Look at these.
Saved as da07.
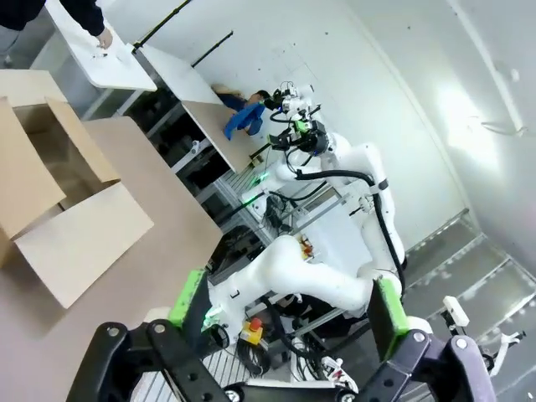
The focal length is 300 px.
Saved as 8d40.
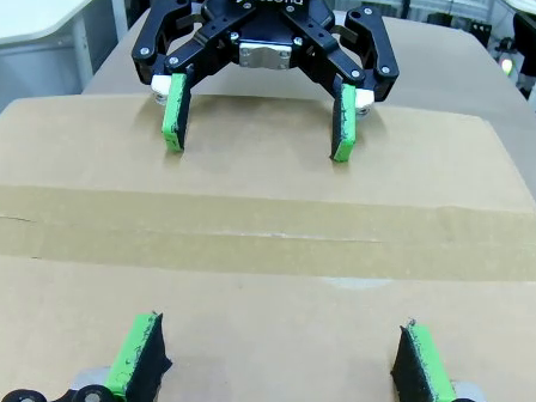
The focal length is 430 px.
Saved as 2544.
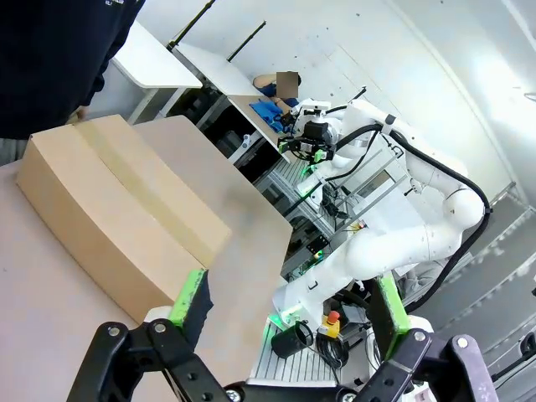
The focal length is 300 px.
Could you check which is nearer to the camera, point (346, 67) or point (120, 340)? point (120, 340)
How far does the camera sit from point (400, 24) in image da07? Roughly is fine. 2.2 meters
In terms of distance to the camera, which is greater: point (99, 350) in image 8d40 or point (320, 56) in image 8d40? point (320, 56) in image 8d40
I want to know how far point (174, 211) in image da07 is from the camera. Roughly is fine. 1.0 meters
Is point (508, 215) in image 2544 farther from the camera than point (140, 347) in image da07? yes
